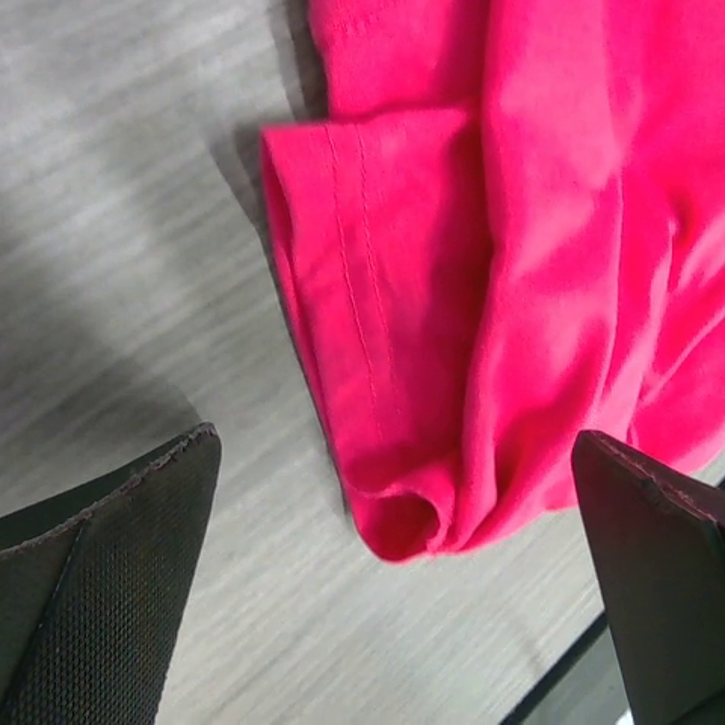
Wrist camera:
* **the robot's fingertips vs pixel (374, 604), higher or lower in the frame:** Higher
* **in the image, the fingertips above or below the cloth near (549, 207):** Below
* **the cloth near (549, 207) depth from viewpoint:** 0.150 m
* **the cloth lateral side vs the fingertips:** Right
